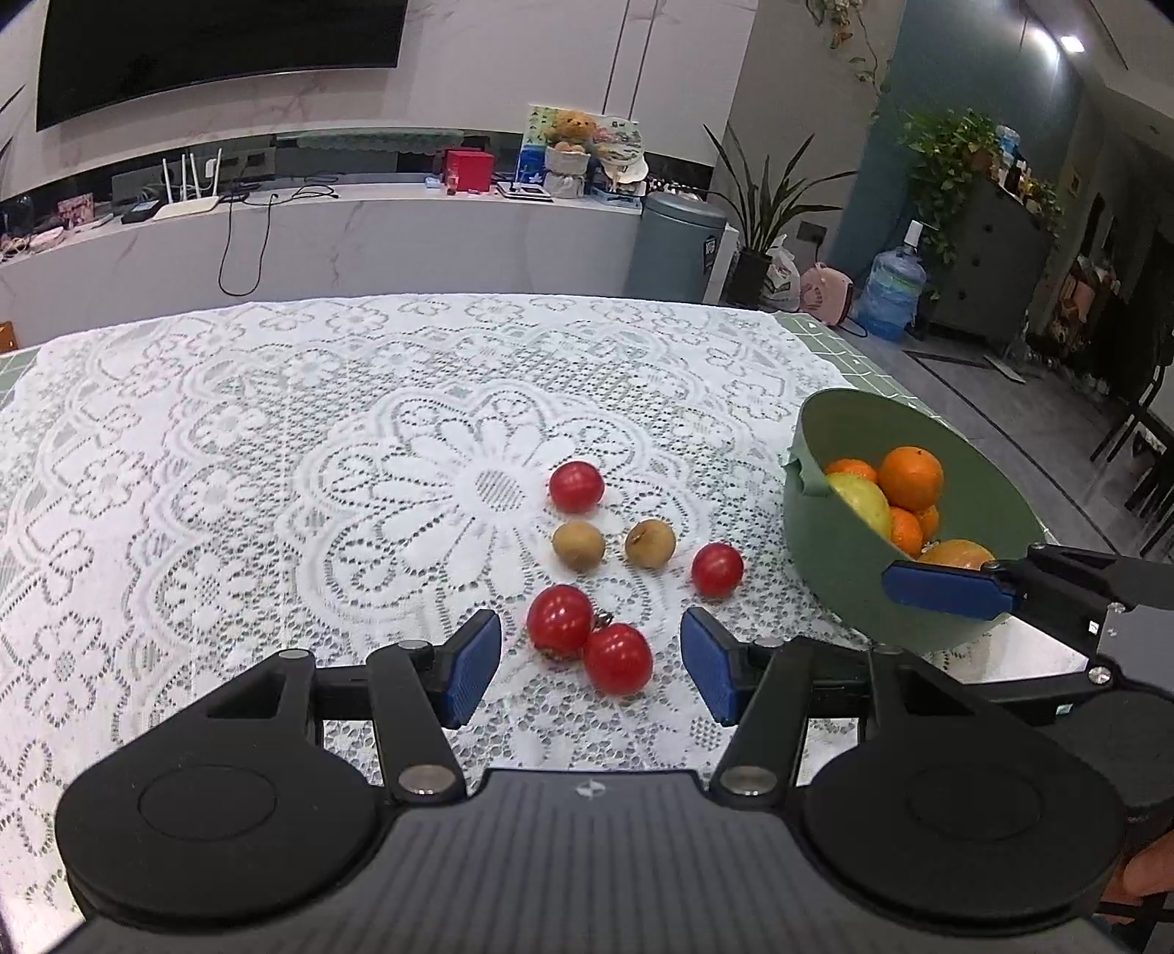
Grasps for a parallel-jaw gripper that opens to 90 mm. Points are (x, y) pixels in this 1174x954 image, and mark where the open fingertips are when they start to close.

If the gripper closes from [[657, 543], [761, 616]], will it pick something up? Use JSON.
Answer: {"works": false, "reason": "blocked"}

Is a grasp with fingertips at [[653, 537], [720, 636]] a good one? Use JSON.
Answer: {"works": false, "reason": "slips"}

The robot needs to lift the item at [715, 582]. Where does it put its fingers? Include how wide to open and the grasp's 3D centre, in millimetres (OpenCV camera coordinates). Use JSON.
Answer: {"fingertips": [[685, 534], [740, 632]], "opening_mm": 73, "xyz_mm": [67, 50, 296]}

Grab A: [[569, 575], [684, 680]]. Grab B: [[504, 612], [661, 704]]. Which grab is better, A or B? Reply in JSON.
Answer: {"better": "B", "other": "slips"}

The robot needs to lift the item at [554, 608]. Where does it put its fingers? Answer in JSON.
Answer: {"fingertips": [[528, 597], [641, 715]]}

